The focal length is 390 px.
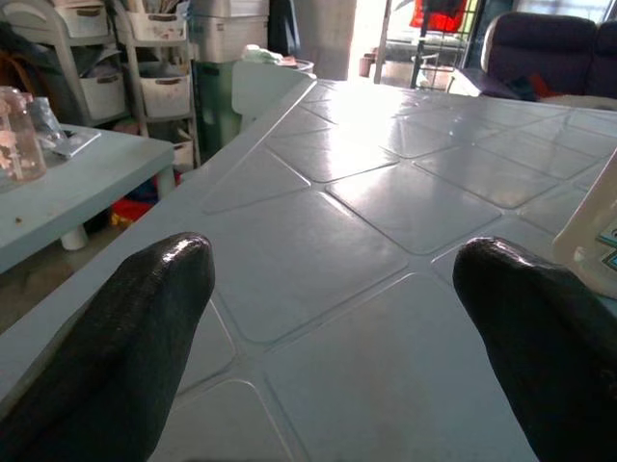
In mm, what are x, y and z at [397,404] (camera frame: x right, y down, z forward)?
(30, 61, 135)

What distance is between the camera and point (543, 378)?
0.069 meters

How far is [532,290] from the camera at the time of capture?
0.072 metres

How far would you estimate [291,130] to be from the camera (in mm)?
422

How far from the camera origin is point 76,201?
773 millimetres

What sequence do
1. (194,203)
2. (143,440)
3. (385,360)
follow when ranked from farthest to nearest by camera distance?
(194,203) → (385,360) → (143,440)

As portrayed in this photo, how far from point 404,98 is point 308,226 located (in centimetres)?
44.6

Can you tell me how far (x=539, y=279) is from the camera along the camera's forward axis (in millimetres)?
72

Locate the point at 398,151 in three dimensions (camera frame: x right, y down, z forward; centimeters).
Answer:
(8.5, -7.6, 38.5)

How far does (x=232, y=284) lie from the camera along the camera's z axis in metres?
0.187

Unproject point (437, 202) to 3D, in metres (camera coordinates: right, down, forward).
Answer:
(0.091, -0.019, 0.284)

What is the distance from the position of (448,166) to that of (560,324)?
1.029ft

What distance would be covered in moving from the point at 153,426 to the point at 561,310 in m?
0.073

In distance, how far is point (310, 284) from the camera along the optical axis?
7.54 inches

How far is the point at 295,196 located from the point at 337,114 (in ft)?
0.851

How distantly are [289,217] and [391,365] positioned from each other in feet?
0.409

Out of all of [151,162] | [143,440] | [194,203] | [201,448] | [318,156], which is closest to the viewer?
[143,440]

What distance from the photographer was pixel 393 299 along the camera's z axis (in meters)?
0.185

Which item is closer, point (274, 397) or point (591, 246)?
point (274, 397)

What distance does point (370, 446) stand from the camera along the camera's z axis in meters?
0.122

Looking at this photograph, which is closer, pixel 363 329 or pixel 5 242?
pixel 363 329

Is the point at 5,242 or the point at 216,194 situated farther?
the point at 5,242

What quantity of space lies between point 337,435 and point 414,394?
33mm
